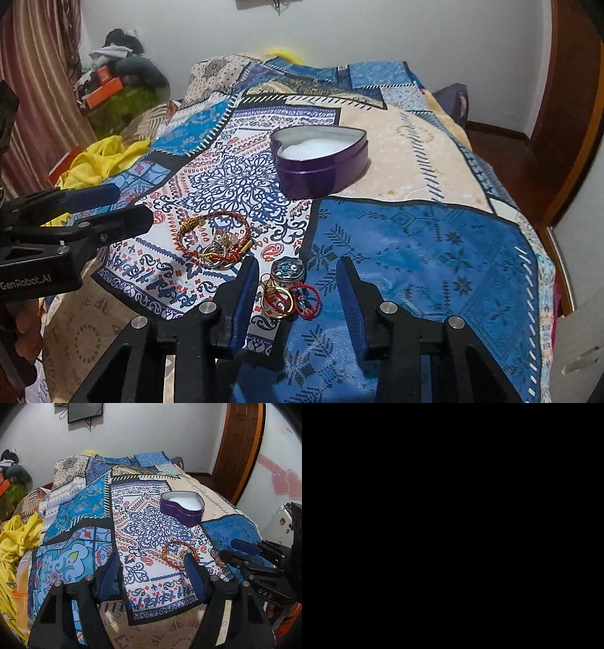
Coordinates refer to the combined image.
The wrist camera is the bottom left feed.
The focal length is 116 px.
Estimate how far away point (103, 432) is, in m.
0.92
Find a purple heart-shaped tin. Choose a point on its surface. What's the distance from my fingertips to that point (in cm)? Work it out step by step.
Where the fingertips would meet: pixel (151, 555), depth ~ 13.1 cm
Purple heart-shaped tin: pixel (183, 509), depth ~ 20.7 cm
Forward = object depth - fingertip depth = 20.7 - 13.1 = 7.6 cm
Right of the fingertips ~ 5.9 cm
Down from the fingertips ~ -6.4 cm
Distance = sqrt(forward**2 + right**2 + down**2) = sqrt(7.6**2 + 5.9**2 + (-6.4)**2) = 11.6 cm
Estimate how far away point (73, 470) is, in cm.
41.3
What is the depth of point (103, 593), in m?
0.07
